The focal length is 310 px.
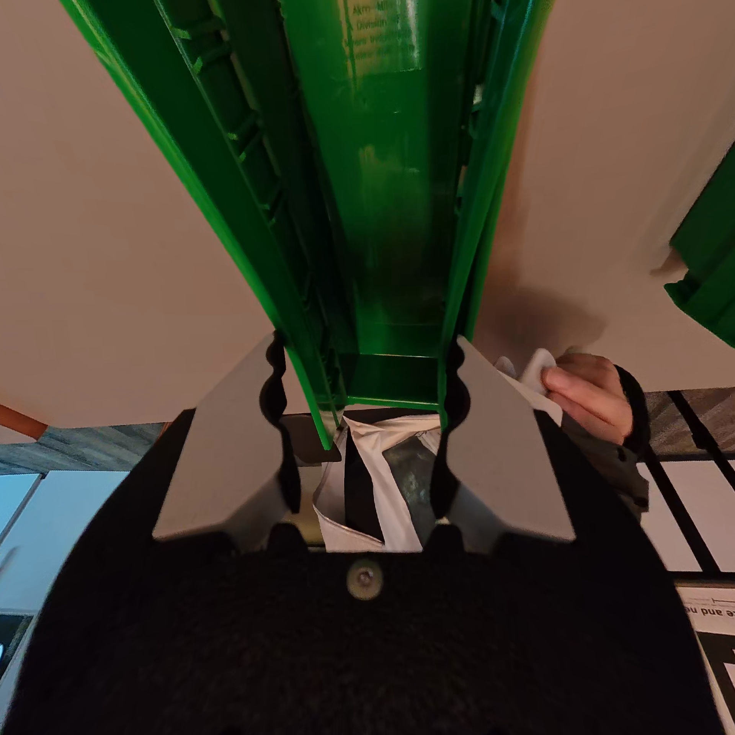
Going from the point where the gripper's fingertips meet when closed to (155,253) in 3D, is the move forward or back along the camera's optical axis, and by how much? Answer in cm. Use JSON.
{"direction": "forward", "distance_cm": 10.5}

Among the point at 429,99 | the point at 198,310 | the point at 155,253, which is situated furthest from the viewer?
the point at 198,310

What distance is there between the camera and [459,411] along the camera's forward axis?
0.099m

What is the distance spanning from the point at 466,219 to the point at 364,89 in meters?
0.087

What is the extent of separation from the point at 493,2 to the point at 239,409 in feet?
0.448

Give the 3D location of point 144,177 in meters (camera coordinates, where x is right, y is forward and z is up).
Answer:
(-0.151, 0.209, 0.129)

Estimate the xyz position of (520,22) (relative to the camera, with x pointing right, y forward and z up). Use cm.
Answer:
(3.5, 7.0, 7.8)

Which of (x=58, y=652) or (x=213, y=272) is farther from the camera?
(x=213, y=272)

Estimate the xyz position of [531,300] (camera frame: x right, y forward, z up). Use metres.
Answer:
(0.151, 0.283, 0.062)

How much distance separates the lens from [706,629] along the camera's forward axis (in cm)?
53.0

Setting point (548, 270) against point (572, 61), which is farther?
point (548, 270)

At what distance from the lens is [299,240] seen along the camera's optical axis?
0.485ft

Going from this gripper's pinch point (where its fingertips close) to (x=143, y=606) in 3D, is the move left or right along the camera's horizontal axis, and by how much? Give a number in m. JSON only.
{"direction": "left", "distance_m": 0.036}

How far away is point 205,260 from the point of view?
0.858 ft

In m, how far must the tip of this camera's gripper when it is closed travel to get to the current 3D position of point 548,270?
0.196

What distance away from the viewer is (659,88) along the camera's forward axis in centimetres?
16.5

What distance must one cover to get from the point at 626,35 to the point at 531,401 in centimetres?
18.5

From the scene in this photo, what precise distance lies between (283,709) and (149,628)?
23 mm

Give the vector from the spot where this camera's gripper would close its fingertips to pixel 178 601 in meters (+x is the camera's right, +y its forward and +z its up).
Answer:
(-0.029, -0.105, -0.051)

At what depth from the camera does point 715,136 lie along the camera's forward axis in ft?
0.593

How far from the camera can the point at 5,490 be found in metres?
3.294

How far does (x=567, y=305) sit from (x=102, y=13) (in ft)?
1.077

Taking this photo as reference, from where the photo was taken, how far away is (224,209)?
99 mm

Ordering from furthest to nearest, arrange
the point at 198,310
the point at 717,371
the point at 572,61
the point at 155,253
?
the point at 717,371 > the point at 198,310 > the point at 155,253 > the point at 572,61

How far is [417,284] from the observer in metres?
0.204

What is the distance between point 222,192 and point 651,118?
23.7 cm

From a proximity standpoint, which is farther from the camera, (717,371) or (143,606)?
(717,371)
